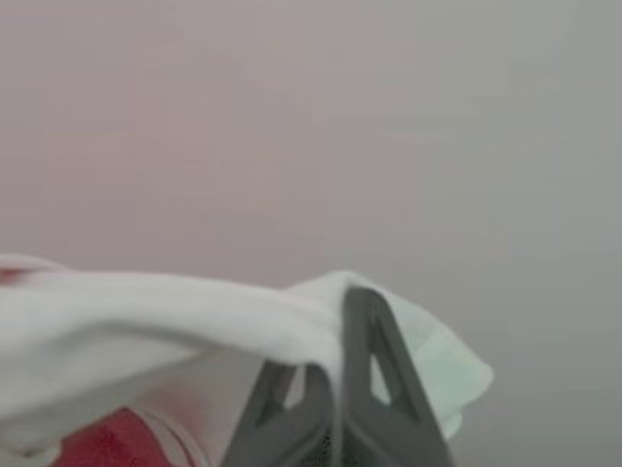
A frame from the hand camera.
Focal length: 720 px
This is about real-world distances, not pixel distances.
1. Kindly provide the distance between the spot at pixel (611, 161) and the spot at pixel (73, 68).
0.247m.
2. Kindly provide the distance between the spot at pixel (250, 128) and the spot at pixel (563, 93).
0.140m.
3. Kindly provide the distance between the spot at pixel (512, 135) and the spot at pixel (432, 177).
0.041m.
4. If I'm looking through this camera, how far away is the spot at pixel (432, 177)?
0.337m.
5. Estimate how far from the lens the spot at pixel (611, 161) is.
0.324m.
